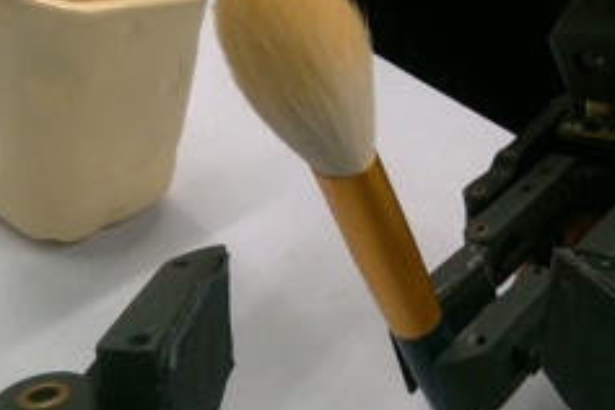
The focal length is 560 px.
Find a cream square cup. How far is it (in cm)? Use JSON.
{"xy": [58, 50], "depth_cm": 18.7}
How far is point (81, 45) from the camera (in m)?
0.19
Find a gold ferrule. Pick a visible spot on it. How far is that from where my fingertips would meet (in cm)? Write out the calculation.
Where the fingertips would meet: pixel (383, 314), depth: about 11.2 cm
Gold ferrule: pixel (361, 198), depth: about 9.7 cm
Ahead = object depth - fingertip depth = 9.7 - 11.2 = -1.5 cm
Right of the fingertips: about -0.5 cm
Down from the fingertips: about -2.1 cm
Total distance = sqrt(ahead^2 + right^2 + down^2) = sqrt((-1.5)^2 + (-0.5)^2 + (-2.1)^2) = 2.6 cm
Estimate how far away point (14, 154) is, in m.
0.22
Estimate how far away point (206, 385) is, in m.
0.09
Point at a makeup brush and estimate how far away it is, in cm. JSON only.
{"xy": [291, 29], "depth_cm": 7.5}
